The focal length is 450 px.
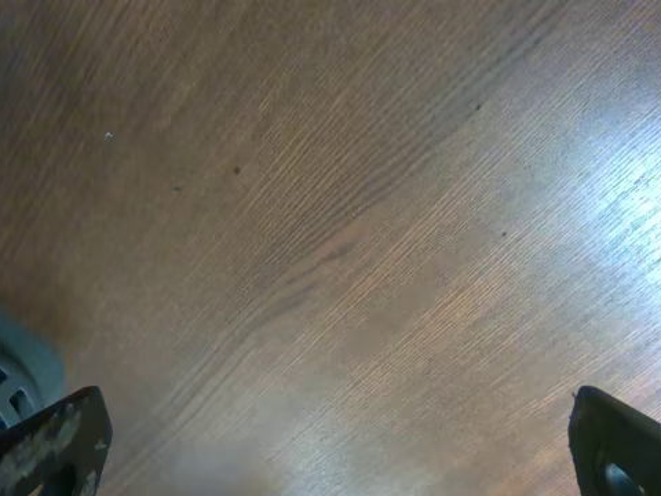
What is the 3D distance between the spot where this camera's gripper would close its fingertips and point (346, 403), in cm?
25.4

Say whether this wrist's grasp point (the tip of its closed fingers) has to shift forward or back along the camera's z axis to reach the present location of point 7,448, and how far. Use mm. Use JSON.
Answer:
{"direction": "back", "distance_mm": 26}

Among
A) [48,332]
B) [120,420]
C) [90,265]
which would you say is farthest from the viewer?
[120,420]

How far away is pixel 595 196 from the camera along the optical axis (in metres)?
0.265

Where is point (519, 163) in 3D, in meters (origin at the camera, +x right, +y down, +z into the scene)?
(0.113, -0.050, 0.262)

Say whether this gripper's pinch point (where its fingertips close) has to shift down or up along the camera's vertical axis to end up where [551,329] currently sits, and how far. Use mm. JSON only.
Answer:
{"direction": "down", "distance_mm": 21}

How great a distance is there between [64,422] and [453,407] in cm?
29.8

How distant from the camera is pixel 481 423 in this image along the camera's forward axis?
33.3 cm

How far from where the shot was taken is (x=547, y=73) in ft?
0.797

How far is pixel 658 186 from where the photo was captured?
26.0 cm

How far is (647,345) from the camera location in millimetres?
299

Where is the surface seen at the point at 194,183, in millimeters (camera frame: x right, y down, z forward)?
(-85, -40, 283)

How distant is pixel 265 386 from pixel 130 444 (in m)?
0.132

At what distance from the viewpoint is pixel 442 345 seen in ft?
1.020

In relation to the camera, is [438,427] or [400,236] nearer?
[400,236]

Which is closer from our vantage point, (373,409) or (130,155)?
(130,155)

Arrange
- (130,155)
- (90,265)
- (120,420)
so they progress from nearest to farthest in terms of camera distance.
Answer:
(130,155) → (90,265) → (120,420)

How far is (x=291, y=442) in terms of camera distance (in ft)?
1.161

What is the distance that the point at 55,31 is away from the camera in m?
0.256

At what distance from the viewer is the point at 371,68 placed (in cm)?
25.0

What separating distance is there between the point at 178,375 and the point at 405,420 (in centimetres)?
17.5

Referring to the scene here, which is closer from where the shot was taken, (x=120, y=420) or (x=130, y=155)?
(x=130, y=155)

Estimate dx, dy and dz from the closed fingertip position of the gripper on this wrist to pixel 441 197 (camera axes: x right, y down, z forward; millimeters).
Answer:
(66, -65, 178)

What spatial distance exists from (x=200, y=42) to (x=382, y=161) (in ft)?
0.406

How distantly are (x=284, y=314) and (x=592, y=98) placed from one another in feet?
0.761

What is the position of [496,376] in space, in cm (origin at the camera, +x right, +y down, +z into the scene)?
(11.9, 9.2, 31.7)

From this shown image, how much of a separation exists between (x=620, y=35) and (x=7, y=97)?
35.4 cm
